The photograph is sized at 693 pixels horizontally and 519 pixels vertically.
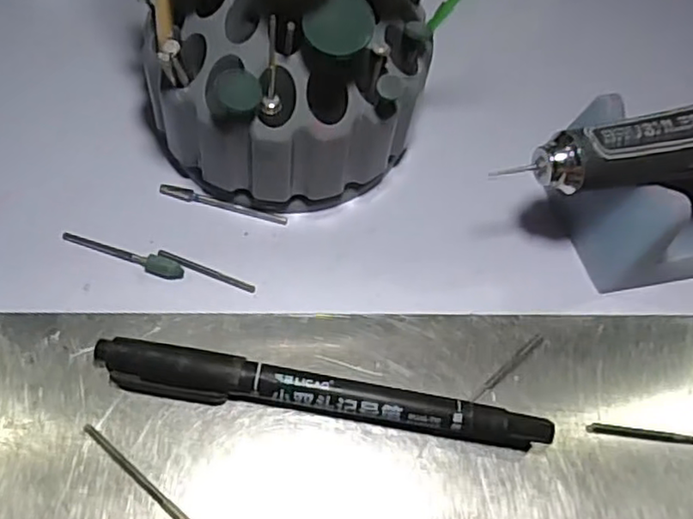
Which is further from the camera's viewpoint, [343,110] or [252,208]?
[252,208]

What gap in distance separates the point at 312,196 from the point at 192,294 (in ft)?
0.18

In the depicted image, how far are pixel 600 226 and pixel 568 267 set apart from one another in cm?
1.9

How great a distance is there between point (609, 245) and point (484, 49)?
4.77 inches

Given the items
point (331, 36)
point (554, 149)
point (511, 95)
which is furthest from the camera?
point (511, 95)

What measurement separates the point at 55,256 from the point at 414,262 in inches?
5.04

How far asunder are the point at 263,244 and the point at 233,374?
0.06m

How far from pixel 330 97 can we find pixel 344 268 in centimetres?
6.2

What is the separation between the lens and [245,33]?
20.0cm

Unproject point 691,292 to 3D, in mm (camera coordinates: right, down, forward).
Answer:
(119, 11, 245)

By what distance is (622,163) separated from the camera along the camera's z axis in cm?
21.1

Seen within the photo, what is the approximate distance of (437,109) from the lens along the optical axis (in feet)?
0.92

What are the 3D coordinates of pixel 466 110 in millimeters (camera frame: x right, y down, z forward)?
(50, -64, 282)

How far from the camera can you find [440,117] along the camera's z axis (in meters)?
0.28

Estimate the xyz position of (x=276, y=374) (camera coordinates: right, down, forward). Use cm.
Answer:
(-2.2, 3.5, 19.9)

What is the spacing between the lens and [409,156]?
265 millimetres

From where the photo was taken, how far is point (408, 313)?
23.0 cm

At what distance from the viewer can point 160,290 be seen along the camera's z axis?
22.1 cm

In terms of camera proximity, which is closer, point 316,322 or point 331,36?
point 331,36

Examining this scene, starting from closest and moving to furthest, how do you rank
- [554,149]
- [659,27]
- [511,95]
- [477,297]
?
[554,149] → [477,297] → [511,95] → [659,27]

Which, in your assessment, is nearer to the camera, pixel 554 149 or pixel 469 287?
pixel 554 149

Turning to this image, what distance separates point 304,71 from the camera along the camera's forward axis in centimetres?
20.2

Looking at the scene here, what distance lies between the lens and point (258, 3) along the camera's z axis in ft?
0.65
